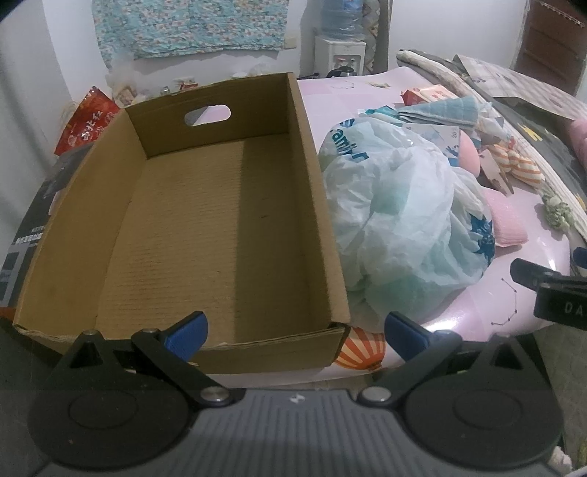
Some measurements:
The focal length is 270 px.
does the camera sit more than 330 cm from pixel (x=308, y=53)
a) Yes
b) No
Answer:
b
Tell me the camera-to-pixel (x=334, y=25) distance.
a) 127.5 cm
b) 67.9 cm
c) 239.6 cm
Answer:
a
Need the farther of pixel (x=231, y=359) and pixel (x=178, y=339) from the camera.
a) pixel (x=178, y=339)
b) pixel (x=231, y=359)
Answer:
b
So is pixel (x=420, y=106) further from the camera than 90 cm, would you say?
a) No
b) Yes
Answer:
a
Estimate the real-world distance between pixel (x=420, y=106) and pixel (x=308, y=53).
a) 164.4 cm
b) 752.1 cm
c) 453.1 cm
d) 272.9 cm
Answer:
a
